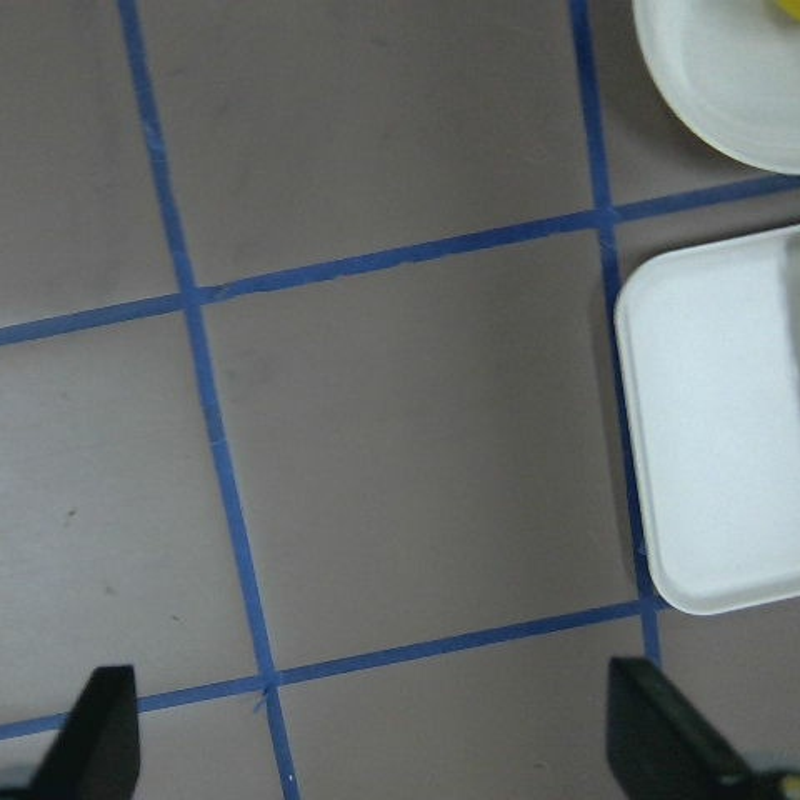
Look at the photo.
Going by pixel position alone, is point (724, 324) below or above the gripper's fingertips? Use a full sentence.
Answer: In the image, point (724, 324) is above the gripper's fingertips.
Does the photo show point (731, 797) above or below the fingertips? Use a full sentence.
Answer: Point (731, 797) appears below the fingertips in the photo.
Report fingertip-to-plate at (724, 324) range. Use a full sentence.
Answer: The plate at (724, 324) is located 38.1 cm from the end effector's fingertips.
